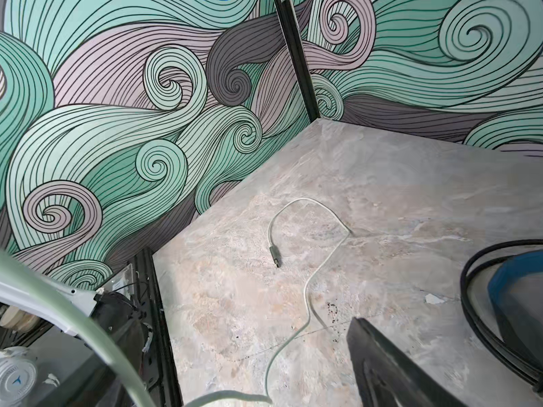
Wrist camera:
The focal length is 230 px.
Robot self-check: advance 50 millimeters in gripper direction; still short of the black headphones at [516, 310]?
yes
The black headphones at [516, 310] right of the gripper?
yes
